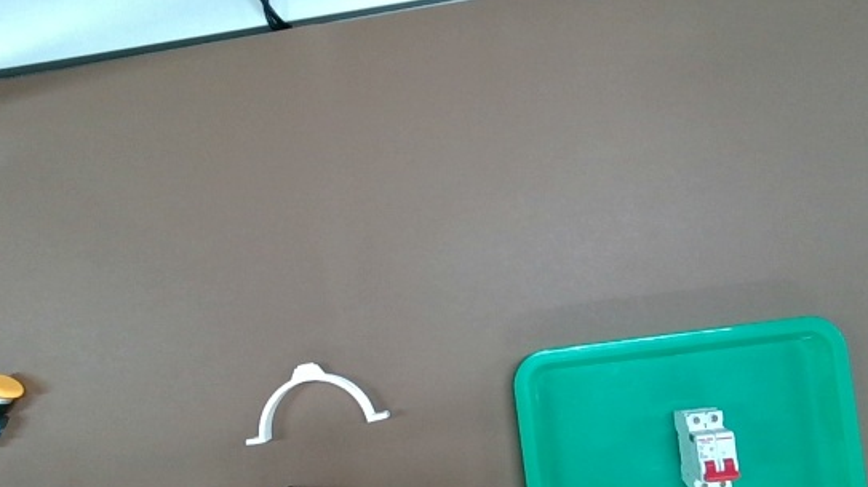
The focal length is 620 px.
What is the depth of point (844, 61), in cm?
64.1
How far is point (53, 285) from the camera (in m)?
0.68
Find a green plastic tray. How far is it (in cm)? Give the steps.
Location: (597, 404)
Opposite edges: (528, 486), (859, 444)
Apparent size = √((859 - 528)² + (486 - 444)²) = 334 px
Real size ≈ 32.9 cm
Distance = focal length × real size / apparent size = 620 × 32.9 / 334 = 61.1 cm
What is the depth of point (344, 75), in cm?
66.5
